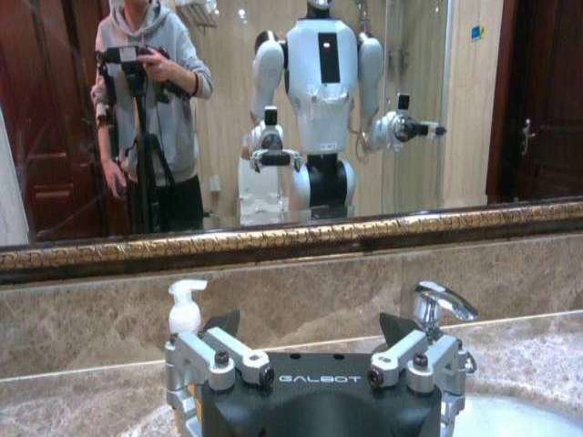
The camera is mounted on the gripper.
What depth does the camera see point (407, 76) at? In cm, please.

253.3 cm

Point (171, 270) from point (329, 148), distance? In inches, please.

29.0 in

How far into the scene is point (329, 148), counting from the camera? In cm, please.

109.5 cm

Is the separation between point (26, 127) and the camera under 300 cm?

yes

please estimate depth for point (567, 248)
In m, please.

0.536 m

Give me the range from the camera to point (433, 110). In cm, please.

221.6 cm

